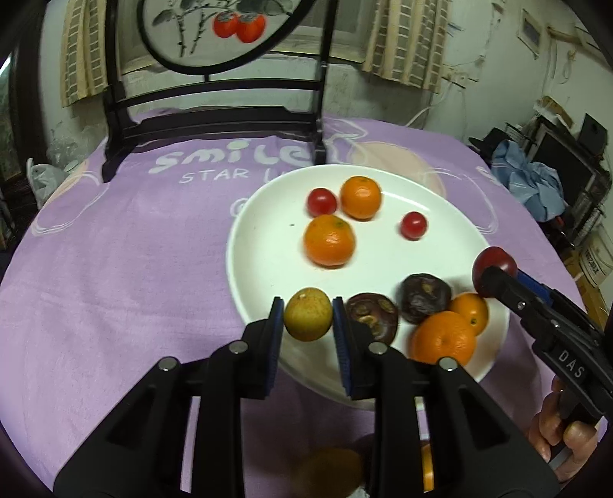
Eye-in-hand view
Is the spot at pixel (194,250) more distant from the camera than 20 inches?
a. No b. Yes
a
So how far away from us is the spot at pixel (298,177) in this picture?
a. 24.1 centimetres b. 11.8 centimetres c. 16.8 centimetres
a
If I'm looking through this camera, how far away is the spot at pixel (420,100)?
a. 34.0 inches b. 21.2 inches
a
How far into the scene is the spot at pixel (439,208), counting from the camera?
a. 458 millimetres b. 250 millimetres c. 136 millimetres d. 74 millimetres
b
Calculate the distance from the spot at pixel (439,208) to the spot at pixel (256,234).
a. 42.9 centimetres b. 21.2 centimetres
b
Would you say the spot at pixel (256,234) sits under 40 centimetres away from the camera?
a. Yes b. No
a
